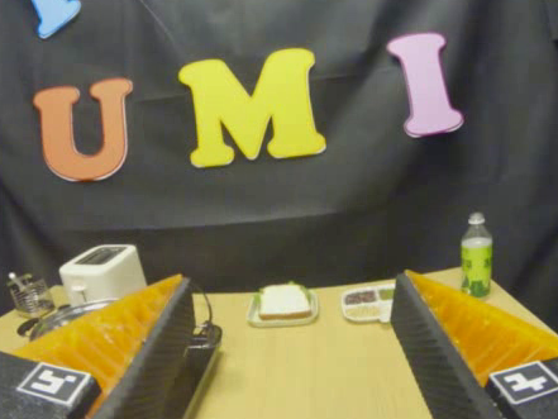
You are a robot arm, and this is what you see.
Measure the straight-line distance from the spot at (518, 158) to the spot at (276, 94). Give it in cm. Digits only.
71.7
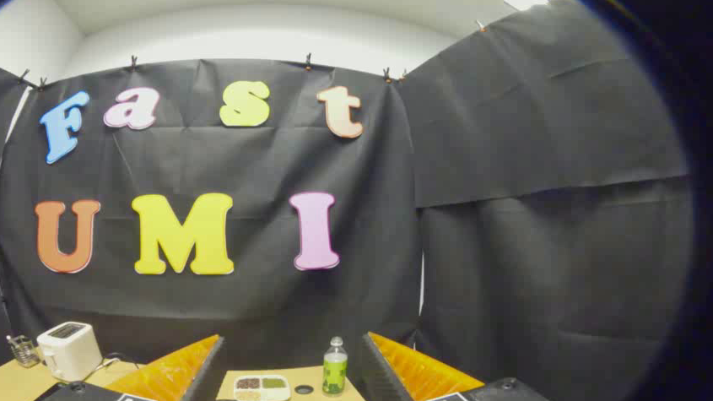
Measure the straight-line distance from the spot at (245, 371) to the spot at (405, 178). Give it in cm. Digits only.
103.9
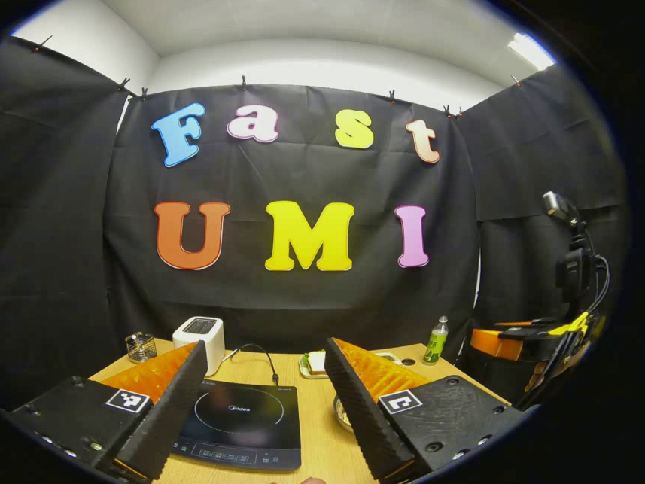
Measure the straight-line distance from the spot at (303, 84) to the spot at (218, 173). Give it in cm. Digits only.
72.6
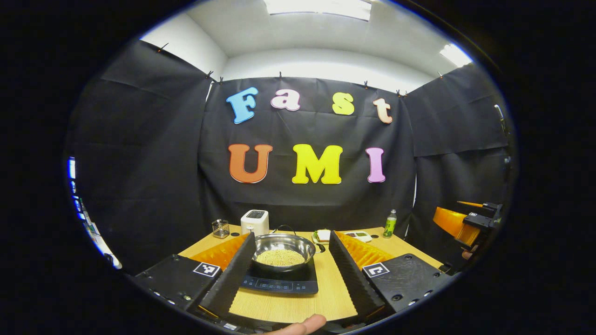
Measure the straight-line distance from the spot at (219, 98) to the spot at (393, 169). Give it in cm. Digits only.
152.6
